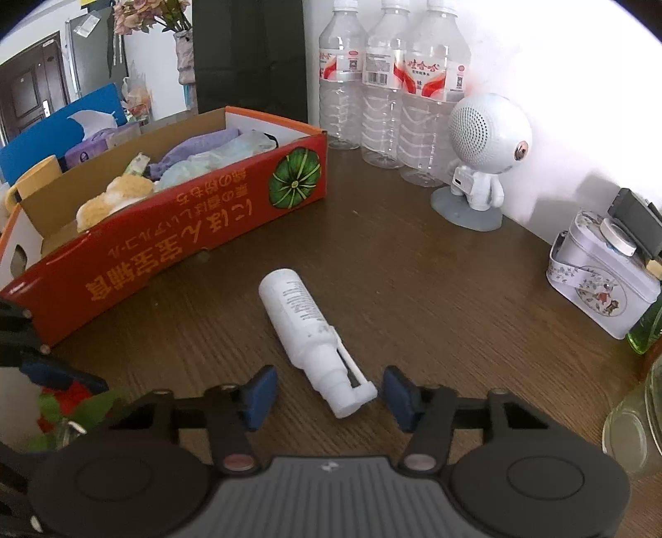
Query: Which direction, right or left, gets the plush toy @ (127, 189) over to the small white spray bottle @ (313, 346)?
Result: Right
Query: left or right: which way should the white robot speaker @ (490, 135) move to be centred horizontally in the shot?
Result: Left
Query: Is the width of the small white spray bottle @ (313, 346) over 4cm?
Result: No
Query: The plush toy @ (127, 189) stays put; to reach it, must the small white spray bottle @ (313, 346) move farther from the camera or closer to it?
Result: Farther
Query: In this photo, would you say the small white spray bottle @ (313, 346) is down or up from the white robot speaker @ (490, 135)?
Result: Down
Query: With the plush toy @ (127, 189) as the reference, is the small white spray bottle @ (313, 346) down or up on screen?
Result: Down
